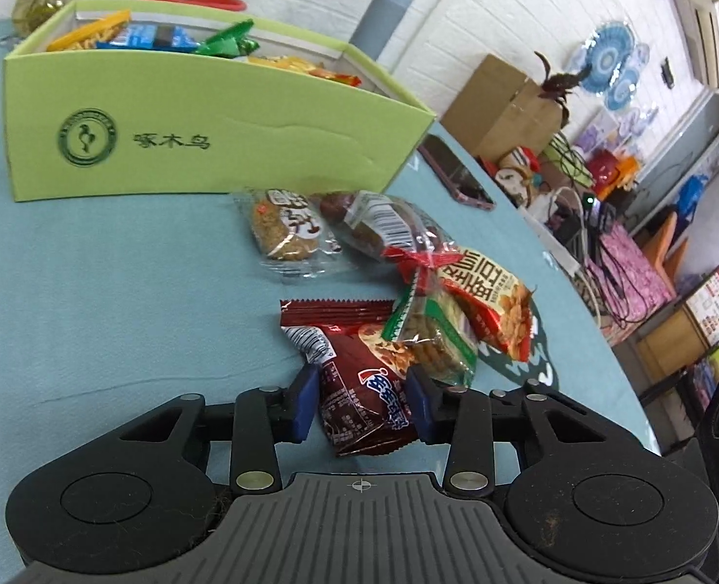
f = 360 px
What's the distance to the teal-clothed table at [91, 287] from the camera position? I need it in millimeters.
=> 141 mm
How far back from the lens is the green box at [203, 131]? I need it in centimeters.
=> 17.6 cm
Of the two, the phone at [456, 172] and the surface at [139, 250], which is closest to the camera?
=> The surface at [139, 250]
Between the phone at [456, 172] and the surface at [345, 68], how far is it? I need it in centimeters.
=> 19.5 cm
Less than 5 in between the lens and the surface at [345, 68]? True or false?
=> False
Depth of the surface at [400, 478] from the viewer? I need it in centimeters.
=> 6.2 cm
